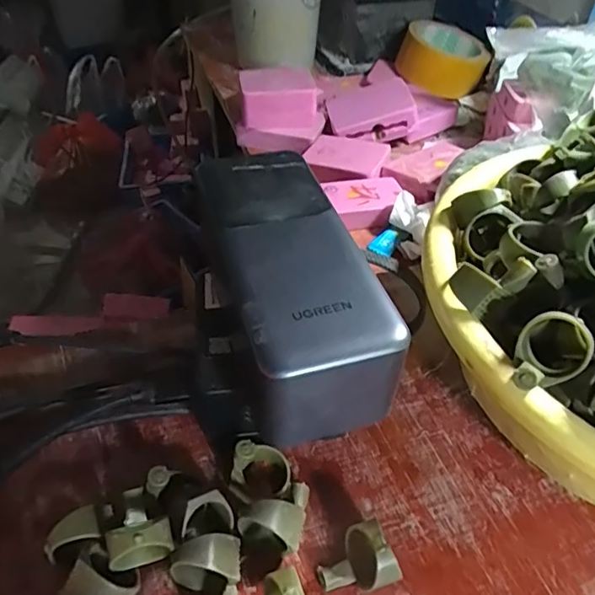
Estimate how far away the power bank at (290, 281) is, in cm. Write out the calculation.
Edge pixels: (267, 154), (348, 432)
Physical size ~ 12.1 cm
Apparent size = sqrt((348 - 267)**2 + (432 - 154)**2) = 290 px
Focal length ~ 520 px
Distance from the camera = focal length * physical size / apparent size = 520 * 12.1 / 290 = 21.7 cm
